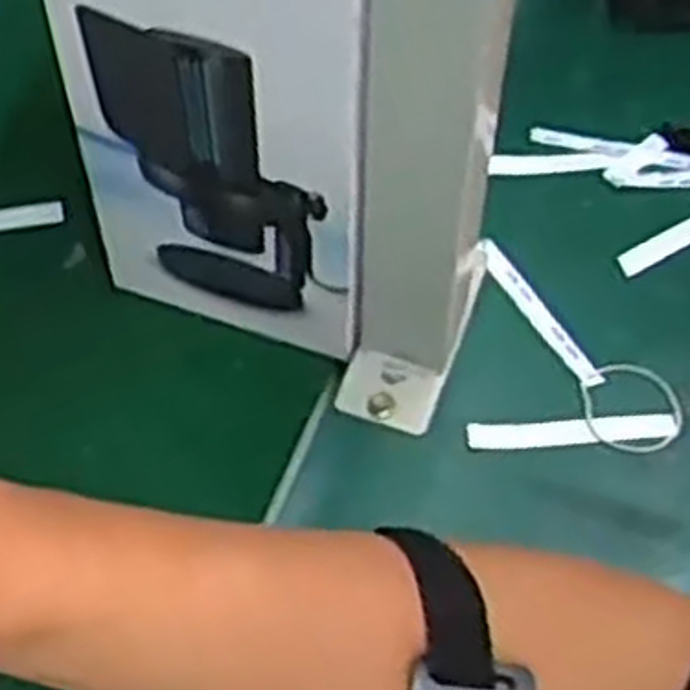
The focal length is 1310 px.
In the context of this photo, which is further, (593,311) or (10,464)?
(10,464)

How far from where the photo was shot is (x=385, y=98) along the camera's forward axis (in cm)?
42.7

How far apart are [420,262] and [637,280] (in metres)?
0.15

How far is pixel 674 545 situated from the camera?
0.53 meters

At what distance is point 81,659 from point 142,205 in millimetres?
239

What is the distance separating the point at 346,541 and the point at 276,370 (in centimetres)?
21.4

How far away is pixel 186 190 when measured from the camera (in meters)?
0.51

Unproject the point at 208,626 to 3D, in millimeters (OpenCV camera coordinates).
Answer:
(-37, 76, 355)

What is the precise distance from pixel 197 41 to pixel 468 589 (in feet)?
0.65

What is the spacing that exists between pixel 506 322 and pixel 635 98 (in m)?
0.16

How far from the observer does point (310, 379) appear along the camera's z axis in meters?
0.58

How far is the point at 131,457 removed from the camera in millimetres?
633

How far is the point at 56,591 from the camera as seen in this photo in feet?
1.08

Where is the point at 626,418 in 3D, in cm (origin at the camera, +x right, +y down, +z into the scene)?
(11.8, 3.1, 55.1)

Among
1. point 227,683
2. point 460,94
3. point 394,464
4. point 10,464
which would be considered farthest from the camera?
point 10,464

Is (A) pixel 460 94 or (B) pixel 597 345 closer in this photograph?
(A) pixel 460 94

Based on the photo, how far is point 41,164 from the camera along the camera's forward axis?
598mm

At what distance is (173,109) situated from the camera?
0.47 metres

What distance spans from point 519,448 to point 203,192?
0.17 m

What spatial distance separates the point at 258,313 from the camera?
57.2 centimetres

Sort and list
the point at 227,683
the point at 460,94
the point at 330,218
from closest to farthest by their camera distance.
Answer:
the point at 227,683 → the point at 460,94 → the point at 330,218

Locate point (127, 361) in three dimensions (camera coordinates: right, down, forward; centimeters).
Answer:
(-10.2, 0.8, 61.6)

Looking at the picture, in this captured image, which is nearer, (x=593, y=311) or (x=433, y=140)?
(x=433, y=140)
